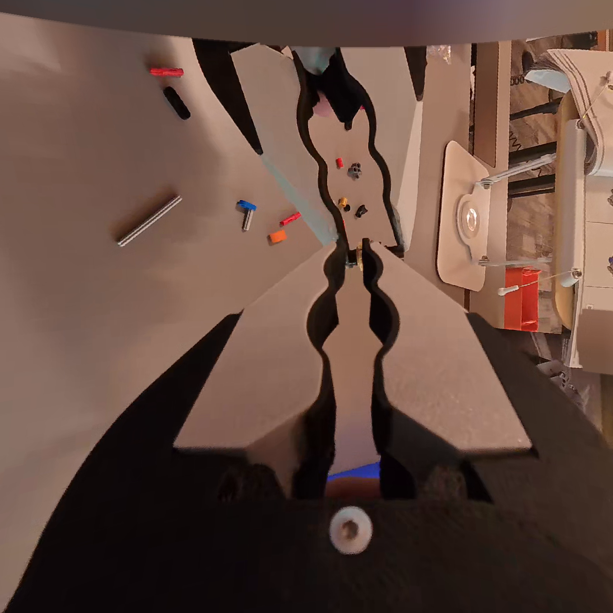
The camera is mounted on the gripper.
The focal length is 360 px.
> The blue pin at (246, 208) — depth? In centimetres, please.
Maybe 31.7cm.
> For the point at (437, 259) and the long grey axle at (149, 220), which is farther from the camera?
That would be the point at (437, 259).
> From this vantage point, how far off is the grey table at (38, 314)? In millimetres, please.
Roughly 242mm.
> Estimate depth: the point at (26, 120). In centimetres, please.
It's about 23.0cm away.
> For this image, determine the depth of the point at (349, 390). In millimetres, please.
Maybe 416mm.
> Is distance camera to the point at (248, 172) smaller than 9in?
no
